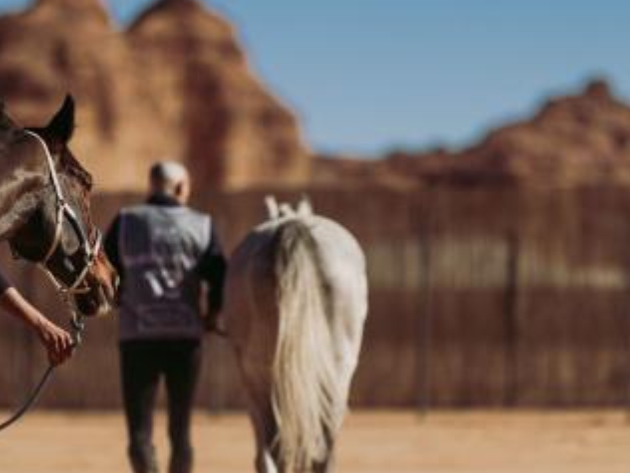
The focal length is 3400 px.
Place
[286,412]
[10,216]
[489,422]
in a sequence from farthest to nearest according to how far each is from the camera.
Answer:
[489,422], [286,412], [10,216]

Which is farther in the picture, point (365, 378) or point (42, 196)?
point (365, 378)

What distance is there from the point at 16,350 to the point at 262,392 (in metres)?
22.7

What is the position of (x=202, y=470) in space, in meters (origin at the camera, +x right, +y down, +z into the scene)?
(-0.92, 1.90, 27.65)

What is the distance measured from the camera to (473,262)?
132 ft

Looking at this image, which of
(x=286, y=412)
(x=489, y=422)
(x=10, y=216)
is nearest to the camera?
(x=10, y=216)

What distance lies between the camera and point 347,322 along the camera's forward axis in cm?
1729

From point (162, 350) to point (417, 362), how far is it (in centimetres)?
2165

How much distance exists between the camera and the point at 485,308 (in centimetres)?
3984

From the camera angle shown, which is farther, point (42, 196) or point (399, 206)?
point (399, 206)

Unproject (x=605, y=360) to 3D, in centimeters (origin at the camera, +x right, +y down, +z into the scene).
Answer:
(335, 143, 3924)

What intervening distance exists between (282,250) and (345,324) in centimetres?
52

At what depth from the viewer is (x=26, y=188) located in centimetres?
1199

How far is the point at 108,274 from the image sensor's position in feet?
41.4

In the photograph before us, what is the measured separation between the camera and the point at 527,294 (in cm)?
4006

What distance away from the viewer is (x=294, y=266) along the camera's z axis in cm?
1697

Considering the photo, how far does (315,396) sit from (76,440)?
17.0m

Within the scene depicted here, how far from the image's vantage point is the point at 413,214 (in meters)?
39.3

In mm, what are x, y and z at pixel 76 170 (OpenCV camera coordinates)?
(-870, -240, 12412)

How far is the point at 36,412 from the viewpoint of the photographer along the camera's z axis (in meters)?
39.7

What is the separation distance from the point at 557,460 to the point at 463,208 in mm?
11507

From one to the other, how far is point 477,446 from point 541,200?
877 centimetres

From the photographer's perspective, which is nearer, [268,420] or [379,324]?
[268,420]
